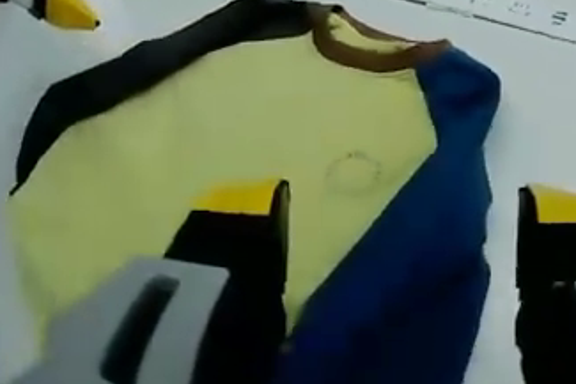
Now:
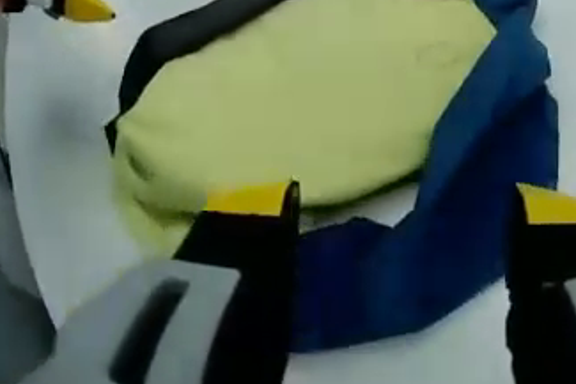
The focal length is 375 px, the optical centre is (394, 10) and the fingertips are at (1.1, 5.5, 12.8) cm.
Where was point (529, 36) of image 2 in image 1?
[476, 158]
